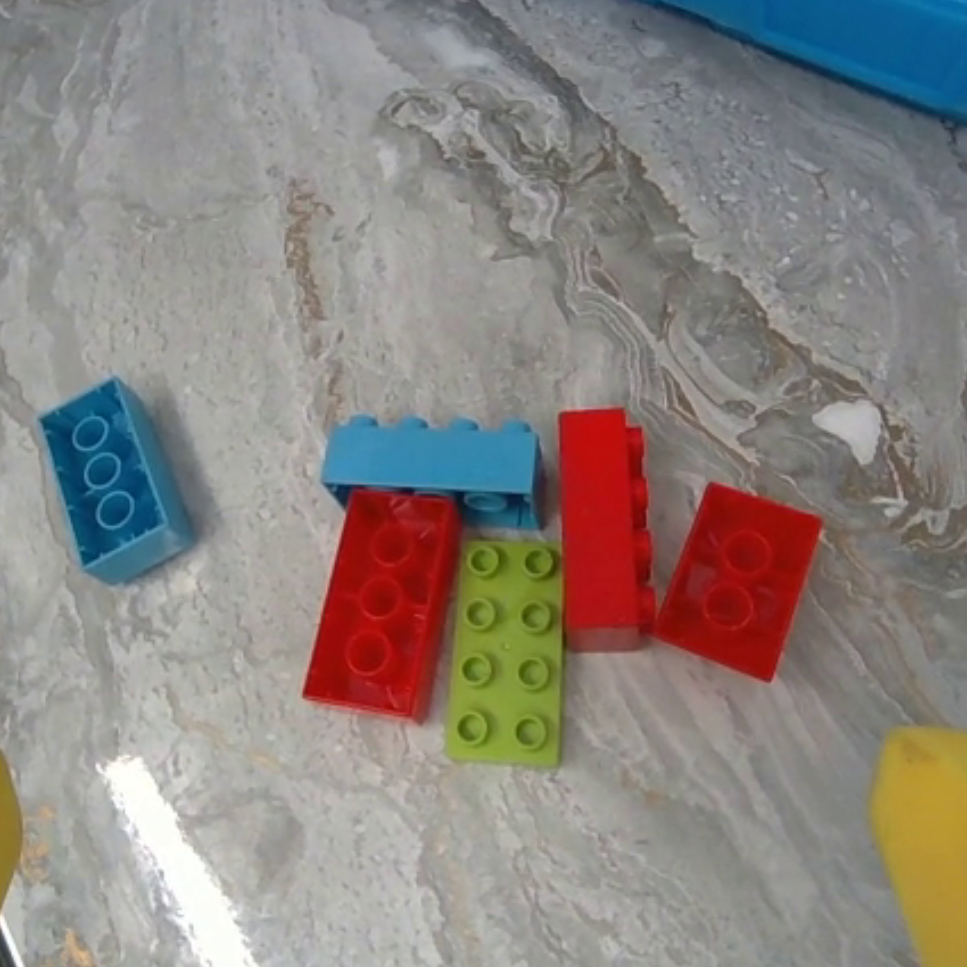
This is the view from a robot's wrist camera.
If this image were rotated 180 degrees, which side of the gripper would the small red brick seen at (x=742, y=581) be on, left or right?
left

To carry the small red brick seen at (x=742, y=581) over to the lone light blue brick seen at (x=114, y=478), should the arm head toward the right side of the frame?
no

If this photo were flipped top to bottom, would the lone light blue brick seen at (x=114, y=478) appear to the right or left of the lime brick seen at (x=510, y=649)?
left

